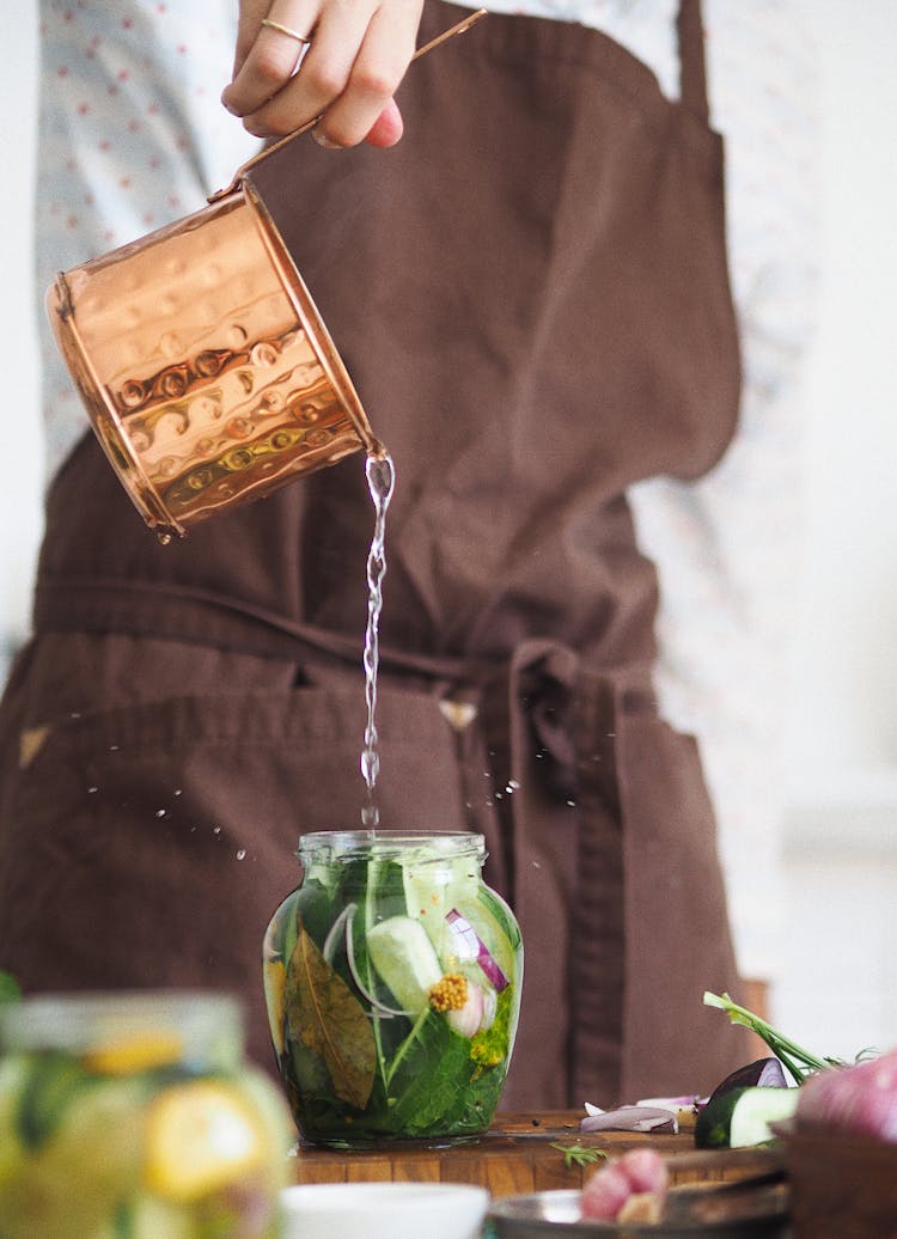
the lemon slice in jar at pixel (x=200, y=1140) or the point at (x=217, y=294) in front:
the lemon slice in jar at pixel (x=200, y=1140)
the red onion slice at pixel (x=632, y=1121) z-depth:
40.5 inches
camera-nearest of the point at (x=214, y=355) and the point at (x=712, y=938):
the point at (x=214, y=355)
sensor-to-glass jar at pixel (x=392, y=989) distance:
38.9 inches
